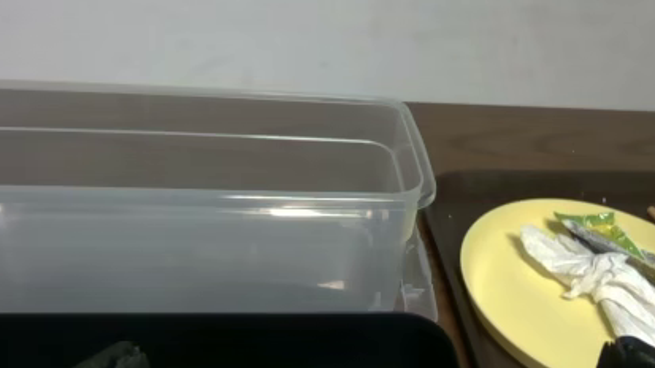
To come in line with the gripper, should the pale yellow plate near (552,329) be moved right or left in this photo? left
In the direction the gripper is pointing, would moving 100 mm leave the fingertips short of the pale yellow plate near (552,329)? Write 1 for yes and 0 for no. 1
